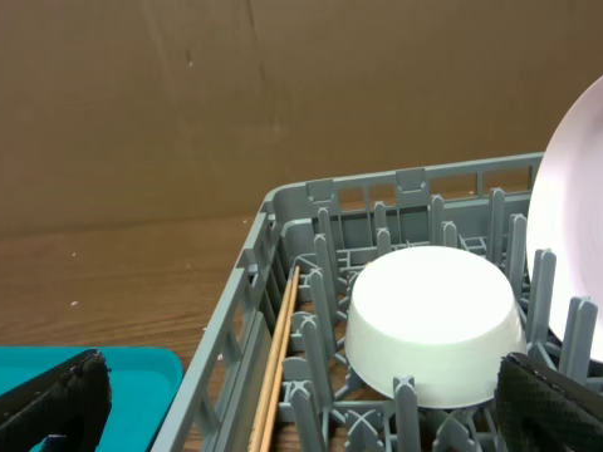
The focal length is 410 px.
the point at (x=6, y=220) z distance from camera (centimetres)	73.9
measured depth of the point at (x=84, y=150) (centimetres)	65.2
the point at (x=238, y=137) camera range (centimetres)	60.7
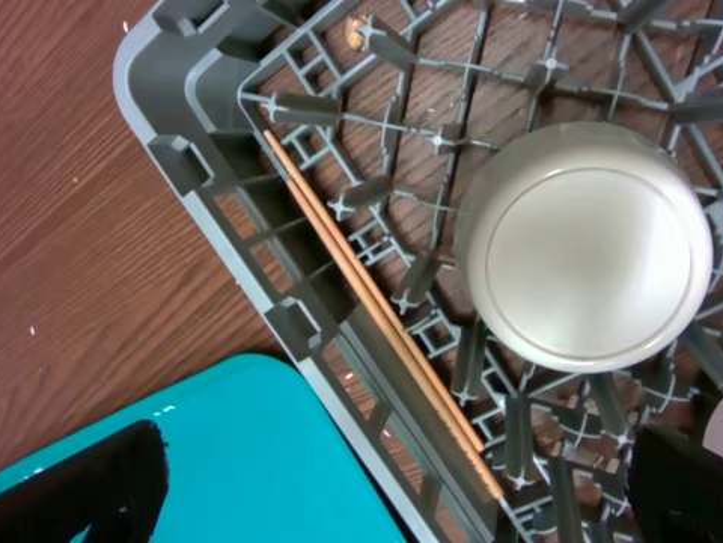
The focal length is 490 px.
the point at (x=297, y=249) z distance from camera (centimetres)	28.5
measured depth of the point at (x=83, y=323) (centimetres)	41.2
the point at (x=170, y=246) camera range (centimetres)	36.8
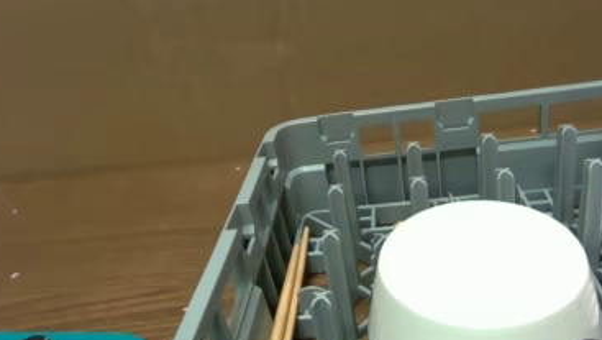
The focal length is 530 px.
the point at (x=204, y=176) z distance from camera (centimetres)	63.2
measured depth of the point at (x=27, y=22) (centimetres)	62.9
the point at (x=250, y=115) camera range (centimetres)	63.7
